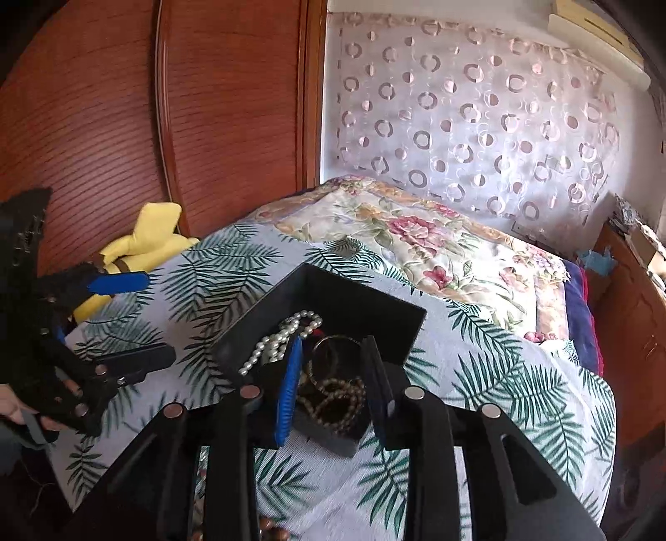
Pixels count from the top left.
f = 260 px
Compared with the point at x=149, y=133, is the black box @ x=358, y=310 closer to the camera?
yes
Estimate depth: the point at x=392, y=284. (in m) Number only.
0.318
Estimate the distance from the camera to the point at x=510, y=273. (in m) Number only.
0.827
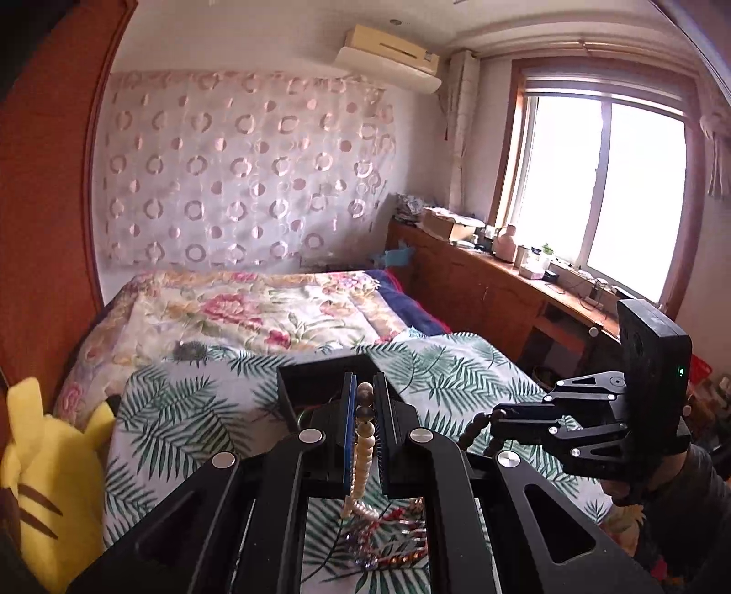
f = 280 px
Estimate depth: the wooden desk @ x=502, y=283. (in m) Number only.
1.442
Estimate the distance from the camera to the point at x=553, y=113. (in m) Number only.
1.325
